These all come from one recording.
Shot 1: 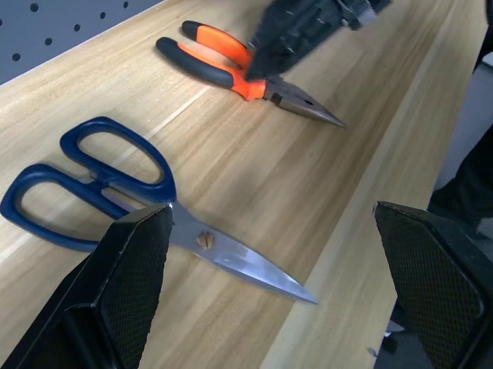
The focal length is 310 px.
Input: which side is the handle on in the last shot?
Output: Left
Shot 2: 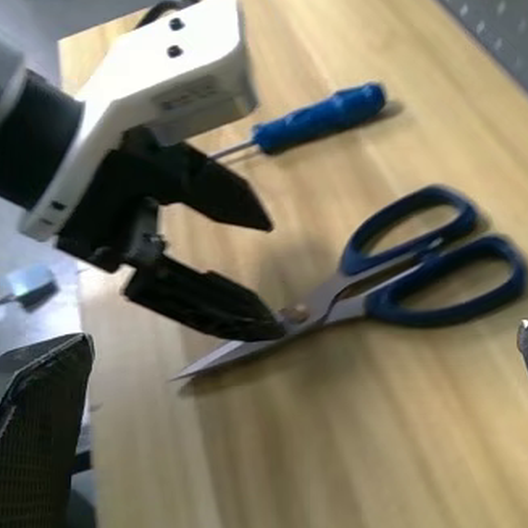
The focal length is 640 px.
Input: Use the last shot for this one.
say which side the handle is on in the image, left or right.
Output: Right
